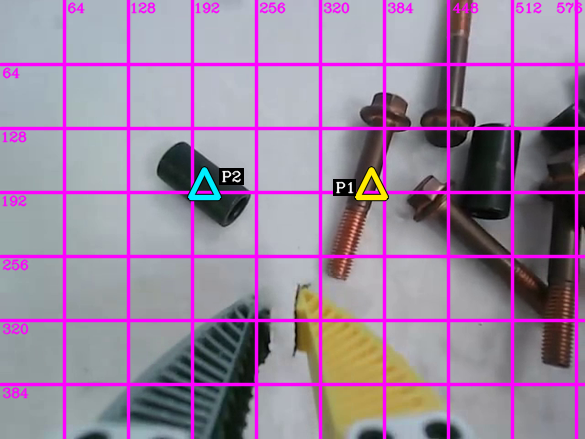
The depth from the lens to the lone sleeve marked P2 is 6.4 inches.
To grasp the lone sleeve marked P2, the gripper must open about 0.7 inches.
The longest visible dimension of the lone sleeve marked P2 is 1.5 inches.
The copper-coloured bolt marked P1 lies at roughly 6.7 inches from the camera.
